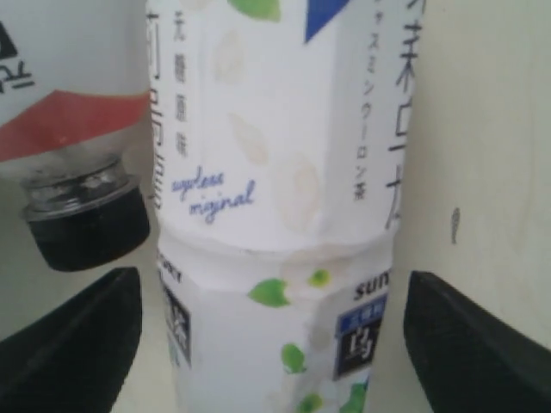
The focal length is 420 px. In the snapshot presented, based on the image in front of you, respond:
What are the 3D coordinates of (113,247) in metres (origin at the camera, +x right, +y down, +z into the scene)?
(-0.044, 0.016, 0.116)

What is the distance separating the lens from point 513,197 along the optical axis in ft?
0.457

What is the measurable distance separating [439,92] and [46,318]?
120 millimetres

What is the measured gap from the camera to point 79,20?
87mm

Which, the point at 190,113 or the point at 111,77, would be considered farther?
the point at 111,77

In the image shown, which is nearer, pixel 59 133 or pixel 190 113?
pixel 190 113

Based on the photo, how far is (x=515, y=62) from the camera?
0.126 m

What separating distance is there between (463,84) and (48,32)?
11.1cm

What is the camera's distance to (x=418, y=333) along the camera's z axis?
0.110m

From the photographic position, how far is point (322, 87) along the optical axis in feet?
0.209

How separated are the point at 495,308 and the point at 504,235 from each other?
0.029 meters

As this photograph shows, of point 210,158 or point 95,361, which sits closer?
point 210,158

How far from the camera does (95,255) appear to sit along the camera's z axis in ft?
0.375

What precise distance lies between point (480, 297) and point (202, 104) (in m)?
0.131

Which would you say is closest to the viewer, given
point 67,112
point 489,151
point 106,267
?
point 67,112

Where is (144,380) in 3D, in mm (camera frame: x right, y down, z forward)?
(-57, 85, 187)

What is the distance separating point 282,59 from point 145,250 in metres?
0.122

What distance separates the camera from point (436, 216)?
0.475 feet

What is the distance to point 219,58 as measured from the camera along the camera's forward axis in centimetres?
6.5

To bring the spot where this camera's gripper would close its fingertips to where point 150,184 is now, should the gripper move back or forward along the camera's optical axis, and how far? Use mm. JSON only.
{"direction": "forward", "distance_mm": 35}

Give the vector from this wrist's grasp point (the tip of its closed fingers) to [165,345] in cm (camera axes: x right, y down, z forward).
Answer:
(-4.7, 3.5, 6.0)

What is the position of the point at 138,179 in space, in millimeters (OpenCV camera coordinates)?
(-41, -2, 127)

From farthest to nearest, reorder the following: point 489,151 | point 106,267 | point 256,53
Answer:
point 106,267 → point 489,151 → point 256,53

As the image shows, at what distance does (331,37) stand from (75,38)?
5.5 cm

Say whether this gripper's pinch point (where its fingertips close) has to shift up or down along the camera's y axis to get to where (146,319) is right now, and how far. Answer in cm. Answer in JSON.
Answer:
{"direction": "down", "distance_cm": 2.3}

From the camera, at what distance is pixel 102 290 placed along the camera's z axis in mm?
99

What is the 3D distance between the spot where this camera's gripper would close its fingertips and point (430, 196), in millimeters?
63
